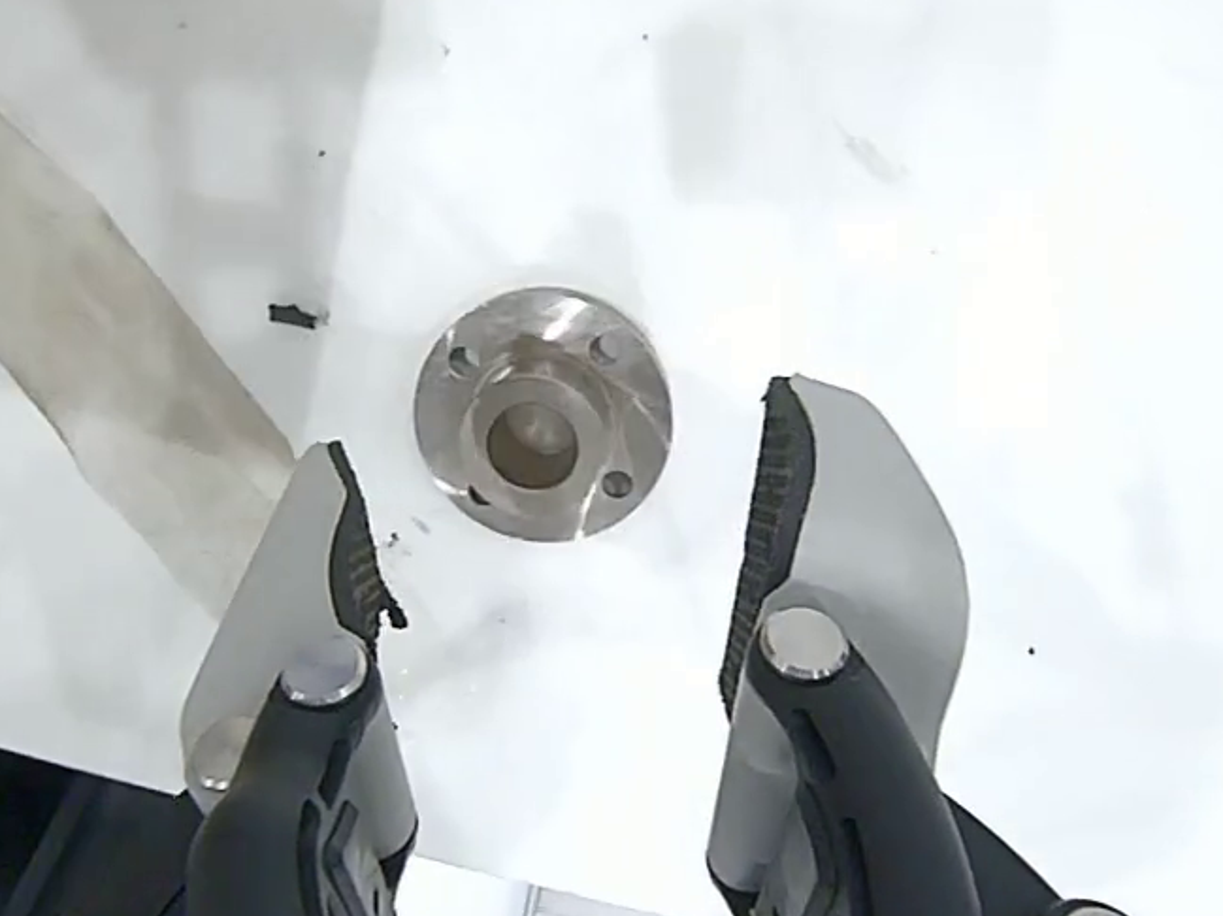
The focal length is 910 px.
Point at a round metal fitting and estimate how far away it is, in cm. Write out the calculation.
Location: (539, 413)
Edge pixels: (487, 301), (600, 529)
Apparent size = sqrt((600 - 487)^2 + (529 - 301)^2) = 254 px
Real size ≈ 5.5 cm
Distance from the camera = focal length * real size / apparent size = 910 * 5.5 / 254 = 19.7 cm
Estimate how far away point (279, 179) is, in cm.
19.0
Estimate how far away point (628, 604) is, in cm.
21.4
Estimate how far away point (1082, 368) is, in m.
0.187
